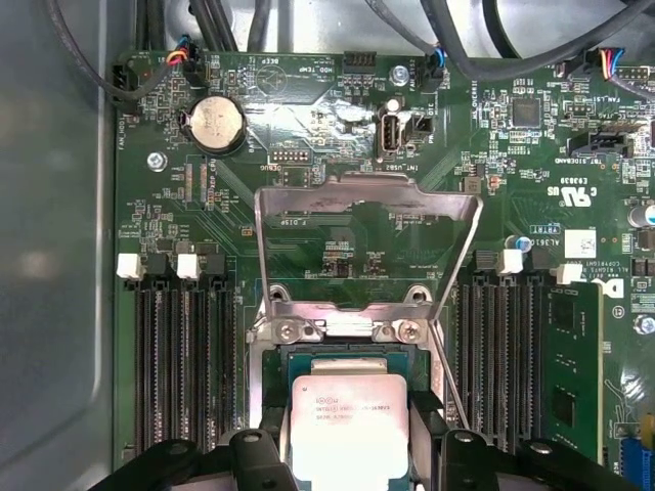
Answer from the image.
- farther target (the surface at (31, 61), the load plate at (368, 192)): load plate at (368, 192)
- the cpu at (348, 419) distance from viewpoint (centimetres): 14
- far object the surface at (310, 86) vs the surface at (429, 432): surface at (310, 86)
